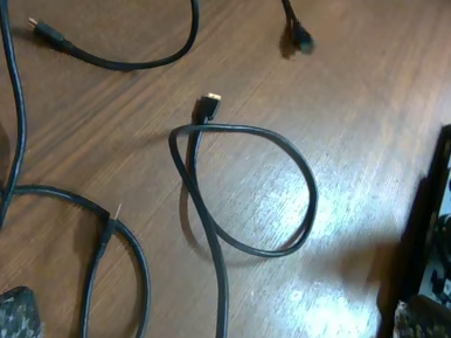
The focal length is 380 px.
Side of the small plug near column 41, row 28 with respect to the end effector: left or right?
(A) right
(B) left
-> B
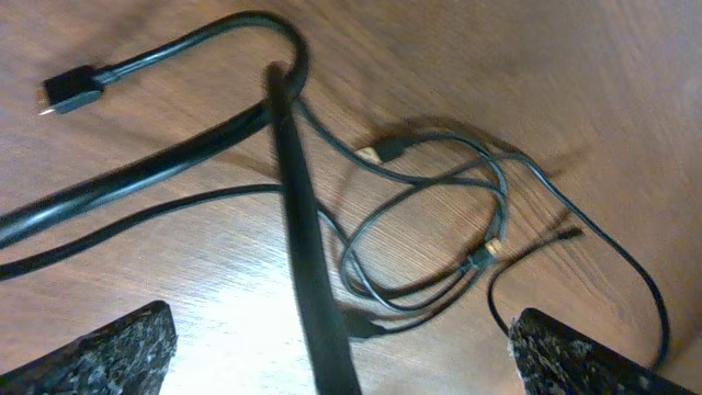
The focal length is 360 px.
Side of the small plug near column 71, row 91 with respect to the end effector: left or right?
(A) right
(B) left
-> B
